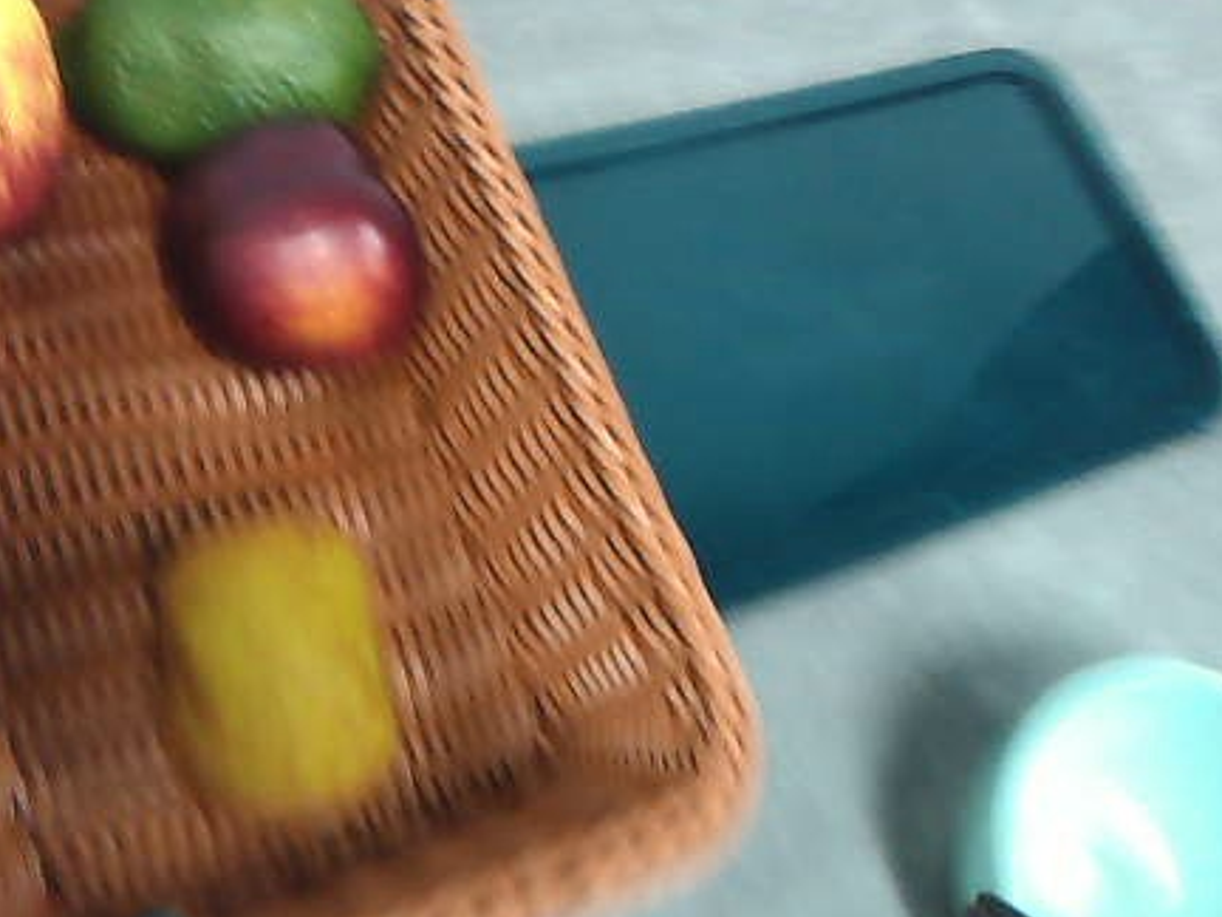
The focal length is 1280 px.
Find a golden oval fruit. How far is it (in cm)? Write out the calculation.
Position in the image: (281, 666)
Edge pixels: (263, 521), (295, 822)
Size in the image = sqrt((295 - 263)**2 + (822 - 521)**2) = 303 px
Real size ~ 6.9 cm
Depth = focal length * real size / size in the image = 1280 * 6.9 / 303 = 29.1 cm
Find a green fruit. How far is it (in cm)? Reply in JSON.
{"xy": [224, 43], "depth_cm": 32.7}
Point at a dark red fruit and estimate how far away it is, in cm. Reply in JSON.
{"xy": [298, 241], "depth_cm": 31.0}
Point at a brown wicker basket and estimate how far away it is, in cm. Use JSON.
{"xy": [589, 556], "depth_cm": 32.5}
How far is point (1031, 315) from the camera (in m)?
0.45
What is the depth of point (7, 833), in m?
0.30
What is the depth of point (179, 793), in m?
0.32
